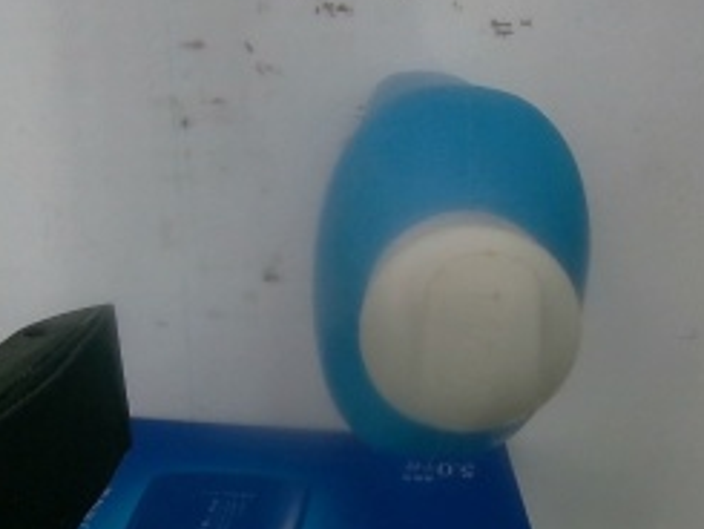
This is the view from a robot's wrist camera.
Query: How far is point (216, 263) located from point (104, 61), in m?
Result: That's roughly 0.097 metres.
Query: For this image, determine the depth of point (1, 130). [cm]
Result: It's about 27.7 centimetres away.
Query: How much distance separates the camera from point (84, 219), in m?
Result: Its depth is about 0.286 metres.
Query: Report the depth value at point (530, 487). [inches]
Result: Somewhere near 12.3 inches.
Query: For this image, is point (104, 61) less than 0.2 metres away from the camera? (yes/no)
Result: No.
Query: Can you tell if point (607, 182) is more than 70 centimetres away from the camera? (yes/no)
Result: No.
